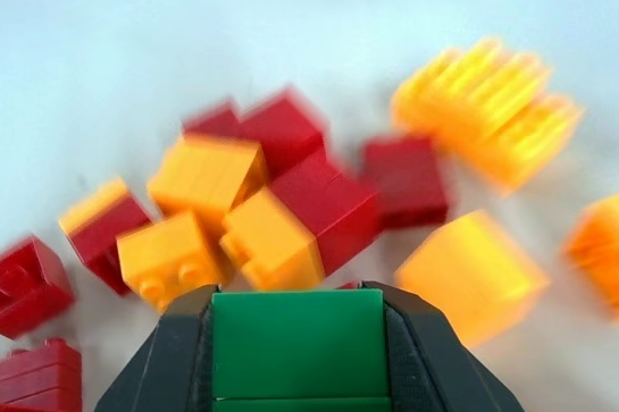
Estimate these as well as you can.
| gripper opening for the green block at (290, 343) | 1.9 cm |
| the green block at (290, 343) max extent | 3.1 cm |
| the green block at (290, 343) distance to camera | 8.2 cm |
